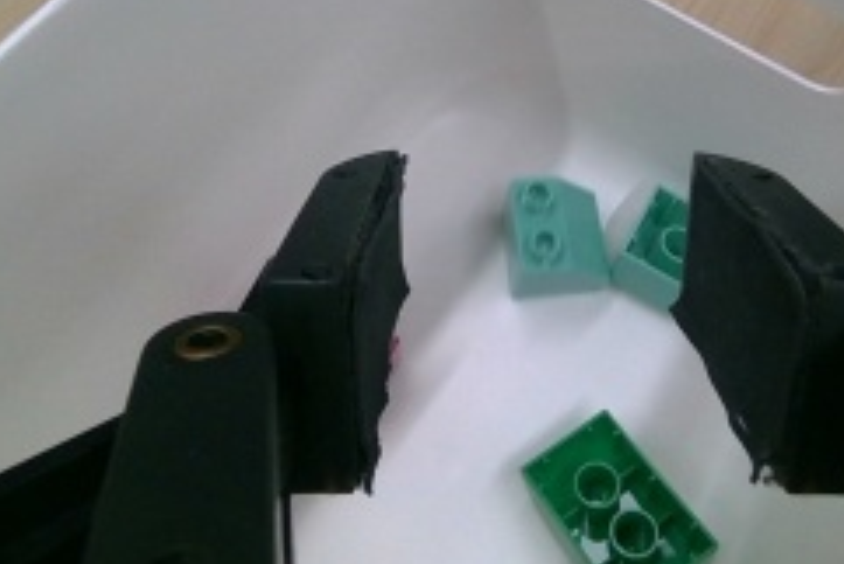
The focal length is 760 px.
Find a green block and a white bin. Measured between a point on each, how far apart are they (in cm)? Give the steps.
Green block: at (639, 544), depth: about 20.8 cm
White bin: at (355, 5), depth: about 21.0 cm
Offset in the image plane: about 16.8 cm
Depth offset = 21.0 - 20.8 = 0.2 cm
Distance = sqrt(offset in the image plane^2 + depth offset^2) = sqrt(16.8^2 + 0.2^2) = 16.8 cm
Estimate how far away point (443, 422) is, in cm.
24.0
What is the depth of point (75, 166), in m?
0.15
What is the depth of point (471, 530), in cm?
22.7
